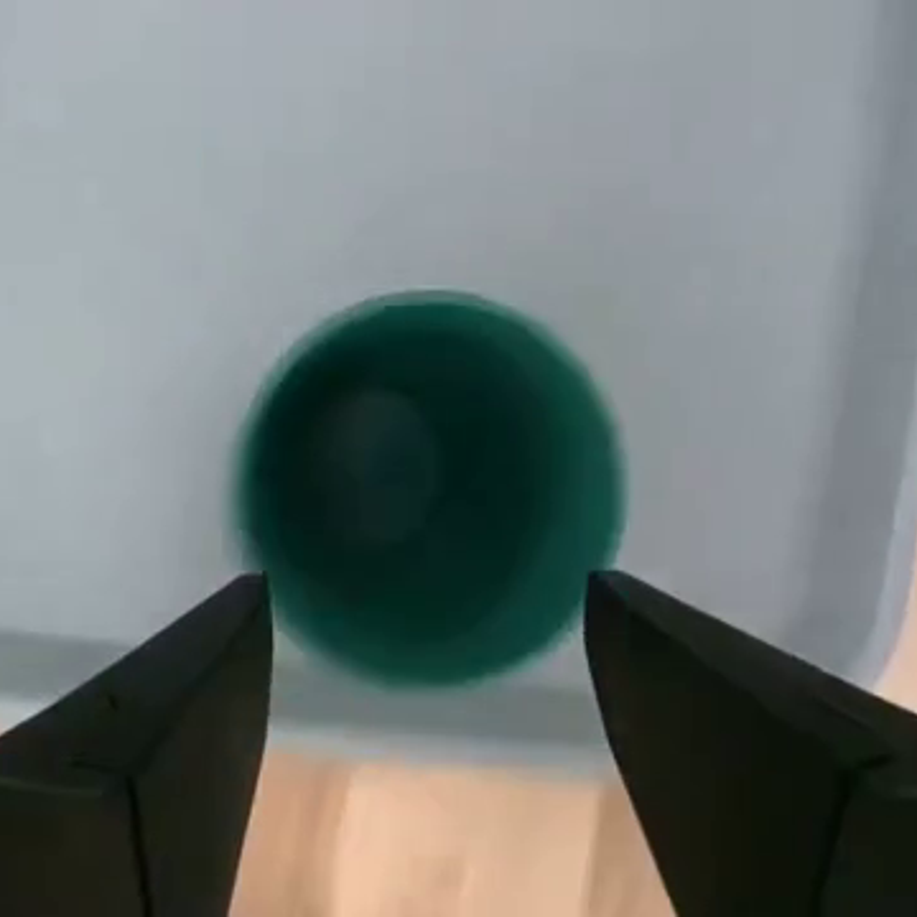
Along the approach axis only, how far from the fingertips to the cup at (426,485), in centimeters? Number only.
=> 14.5
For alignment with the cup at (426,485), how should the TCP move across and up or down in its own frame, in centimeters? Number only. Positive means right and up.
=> (1.3, -3.8)
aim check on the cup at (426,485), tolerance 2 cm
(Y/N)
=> N
